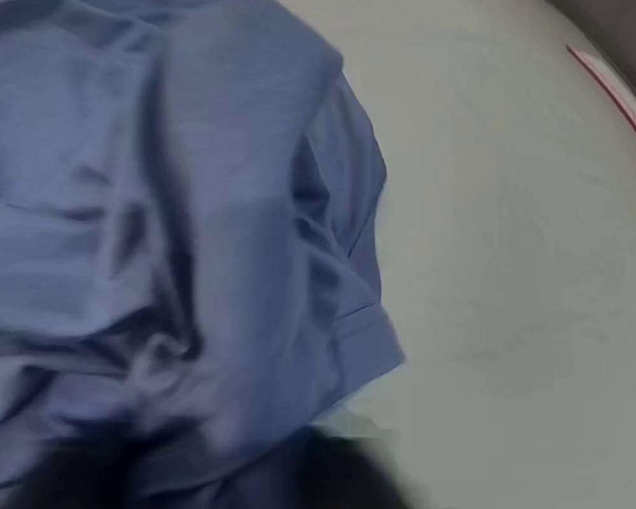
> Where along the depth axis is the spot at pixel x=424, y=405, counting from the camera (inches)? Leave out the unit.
4.9
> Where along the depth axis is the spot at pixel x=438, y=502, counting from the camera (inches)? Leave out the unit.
4.3
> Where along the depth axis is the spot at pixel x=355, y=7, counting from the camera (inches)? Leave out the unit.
10.1
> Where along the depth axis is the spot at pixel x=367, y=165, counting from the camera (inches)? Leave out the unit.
6.5
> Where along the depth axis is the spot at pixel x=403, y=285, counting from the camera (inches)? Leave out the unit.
5.6
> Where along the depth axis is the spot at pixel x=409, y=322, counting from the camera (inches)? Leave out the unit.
5.4
